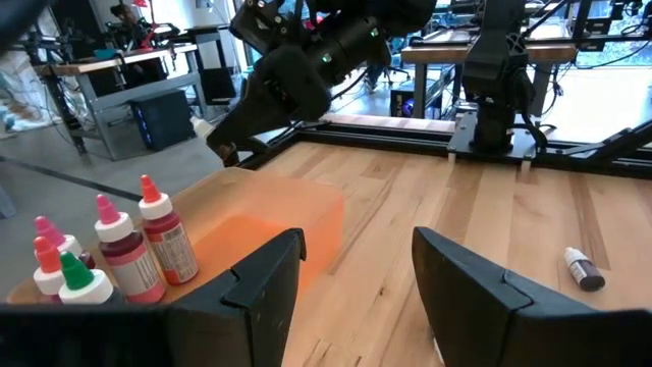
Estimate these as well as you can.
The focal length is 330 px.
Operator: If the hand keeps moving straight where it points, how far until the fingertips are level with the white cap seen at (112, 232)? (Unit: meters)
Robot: 0.150 meters
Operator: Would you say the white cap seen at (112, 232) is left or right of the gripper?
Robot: Left
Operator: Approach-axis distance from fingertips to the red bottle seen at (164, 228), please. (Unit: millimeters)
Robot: 182 millimeters
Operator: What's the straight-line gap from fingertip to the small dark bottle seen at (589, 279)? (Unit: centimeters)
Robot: 28.5 centimeters
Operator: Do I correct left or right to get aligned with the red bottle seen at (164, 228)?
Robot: Left
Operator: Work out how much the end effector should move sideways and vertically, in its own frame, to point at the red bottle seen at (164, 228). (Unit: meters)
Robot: Left: 0.166 meters and down: 0.089 meters
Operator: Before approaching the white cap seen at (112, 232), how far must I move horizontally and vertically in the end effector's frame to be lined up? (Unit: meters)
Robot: Left: 0.193 meters and down: 0.076 meters
